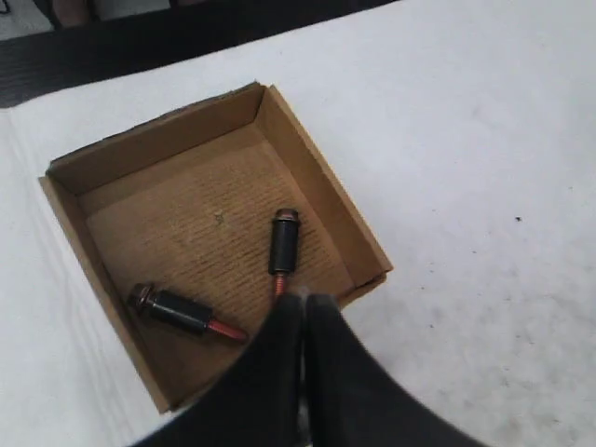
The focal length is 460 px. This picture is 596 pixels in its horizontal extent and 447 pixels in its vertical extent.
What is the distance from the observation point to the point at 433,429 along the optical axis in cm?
6.3

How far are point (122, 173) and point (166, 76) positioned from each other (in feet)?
0.281

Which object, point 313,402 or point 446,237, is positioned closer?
point 313,402

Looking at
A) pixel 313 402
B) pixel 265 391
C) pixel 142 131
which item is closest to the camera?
pixel 265 391

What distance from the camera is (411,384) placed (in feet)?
0.982

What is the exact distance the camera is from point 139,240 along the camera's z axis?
0.295 meters

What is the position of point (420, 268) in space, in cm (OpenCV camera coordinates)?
(8.7, 4.7, 32.9)

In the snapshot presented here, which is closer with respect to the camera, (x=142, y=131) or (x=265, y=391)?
(x=265, y=391)

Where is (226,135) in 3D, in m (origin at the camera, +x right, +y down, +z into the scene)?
(-0.052, -0.049, 0.334)

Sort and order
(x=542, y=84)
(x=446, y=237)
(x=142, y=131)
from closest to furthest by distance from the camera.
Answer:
(x=142, y=131) → (x=446, y=237) → (x=542, y=84)

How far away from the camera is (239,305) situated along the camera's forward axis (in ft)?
0.963

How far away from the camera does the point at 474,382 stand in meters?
0.308

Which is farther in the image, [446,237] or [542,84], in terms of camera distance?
[542,84]

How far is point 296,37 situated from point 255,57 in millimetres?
41

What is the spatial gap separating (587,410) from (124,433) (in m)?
0.300

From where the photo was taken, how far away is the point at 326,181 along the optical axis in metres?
0.296

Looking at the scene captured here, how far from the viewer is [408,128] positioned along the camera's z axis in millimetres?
369

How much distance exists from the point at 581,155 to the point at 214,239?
0.315 meters

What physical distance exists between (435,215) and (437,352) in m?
0.098

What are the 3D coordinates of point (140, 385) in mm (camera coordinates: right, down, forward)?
(-92, 106, 270)

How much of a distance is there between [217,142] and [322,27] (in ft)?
0.470

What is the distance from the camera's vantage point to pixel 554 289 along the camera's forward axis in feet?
1.127

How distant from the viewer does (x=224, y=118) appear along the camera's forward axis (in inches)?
12.51
